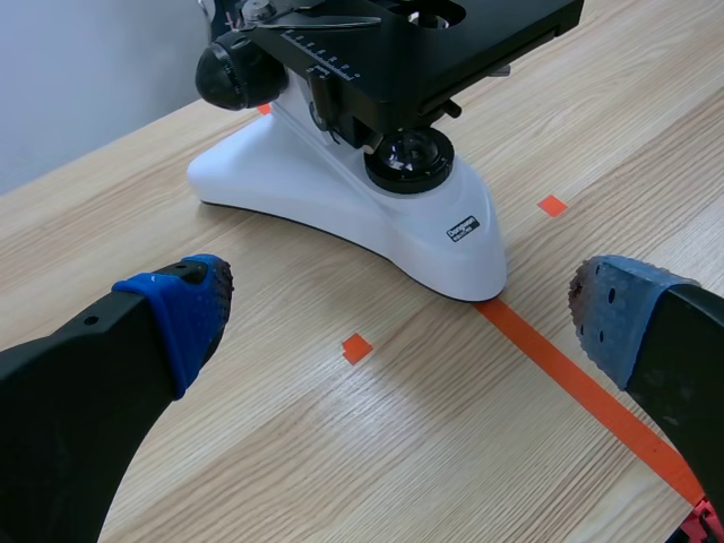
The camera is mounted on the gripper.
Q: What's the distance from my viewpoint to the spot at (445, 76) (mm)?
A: 201
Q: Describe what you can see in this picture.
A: A microscope stands on a light wood-grain table marked with orange tape, with two dark gripper fingers with blue tips reaching in from the left and right.
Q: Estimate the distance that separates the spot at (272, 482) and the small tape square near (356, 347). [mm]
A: 106
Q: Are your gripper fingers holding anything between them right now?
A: No, there is nothing held between my gripper fingers.
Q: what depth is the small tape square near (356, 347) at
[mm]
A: 328
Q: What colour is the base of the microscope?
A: The base of the microscope is white.
